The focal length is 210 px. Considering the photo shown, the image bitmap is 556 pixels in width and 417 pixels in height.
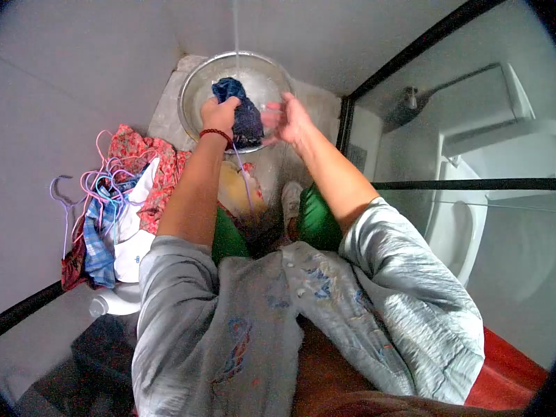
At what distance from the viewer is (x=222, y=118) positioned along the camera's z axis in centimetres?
31.3

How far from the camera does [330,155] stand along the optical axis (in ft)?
1.115

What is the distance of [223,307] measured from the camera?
0.200m

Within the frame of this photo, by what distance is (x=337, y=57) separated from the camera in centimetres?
72.8

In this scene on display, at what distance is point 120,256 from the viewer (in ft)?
1.635

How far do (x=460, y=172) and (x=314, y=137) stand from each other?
47.7 centimetres

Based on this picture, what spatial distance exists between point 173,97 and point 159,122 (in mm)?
112

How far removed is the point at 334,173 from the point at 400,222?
13.1cm

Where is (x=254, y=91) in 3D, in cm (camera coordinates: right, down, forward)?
(-8.1, -42.0, 68.3)

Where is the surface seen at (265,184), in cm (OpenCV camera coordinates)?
(-4.4, -8.5, 75.9)

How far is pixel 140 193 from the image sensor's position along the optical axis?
0.548m

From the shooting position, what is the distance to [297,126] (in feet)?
1.171

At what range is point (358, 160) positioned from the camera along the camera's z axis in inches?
32.96

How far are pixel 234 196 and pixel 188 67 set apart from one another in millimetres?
575

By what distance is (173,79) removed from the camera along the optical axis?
66.8 cm

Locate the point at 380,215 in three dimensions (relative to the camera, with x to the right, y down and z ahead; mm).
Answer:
(146, 11, 279)
